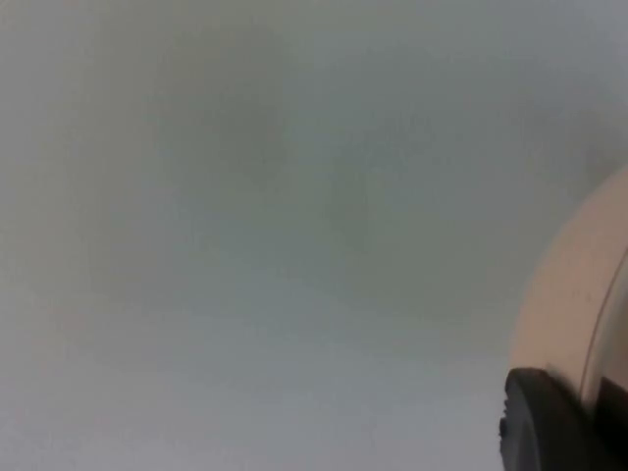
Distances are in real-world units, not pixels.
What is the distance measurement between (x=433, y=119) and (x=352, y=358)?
4.83 inches

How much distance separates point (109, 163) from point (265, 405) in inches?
5.66

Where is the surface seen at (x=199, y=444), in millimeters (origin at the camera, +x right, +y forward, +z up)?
(-58, 300, -98)

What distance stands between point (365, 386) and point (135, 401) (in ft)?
0.376

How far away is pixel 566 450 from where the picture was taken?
0.281 ft

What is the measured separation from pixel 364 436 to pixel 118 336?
5.18 inches

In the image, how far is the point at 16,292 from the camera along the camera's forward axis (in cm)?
30.6

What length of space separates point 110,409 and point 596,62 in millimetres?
290

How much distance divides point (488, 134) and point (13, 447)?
0.923ft

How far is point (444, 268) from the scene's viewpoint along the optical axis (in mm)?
291

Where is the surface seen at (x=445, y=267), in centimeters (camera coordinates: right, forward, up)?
(6.2, 29.1, -1.0)

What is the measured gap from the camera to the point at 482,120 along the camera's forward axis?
28.8 centimetres

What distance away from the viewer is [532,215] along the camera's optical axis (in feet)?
0.941

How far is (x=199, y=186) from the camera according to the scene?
0.984 feet

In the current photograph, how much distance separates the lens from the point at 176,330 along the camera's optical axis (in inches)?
11.84

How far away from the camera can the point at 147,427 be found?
301mm

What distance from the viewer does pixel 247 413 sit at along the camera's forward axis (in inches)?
11.74

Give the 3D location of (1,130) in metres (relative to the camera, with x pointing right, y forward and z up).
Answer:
(-0.160, 0.307, 0.058)
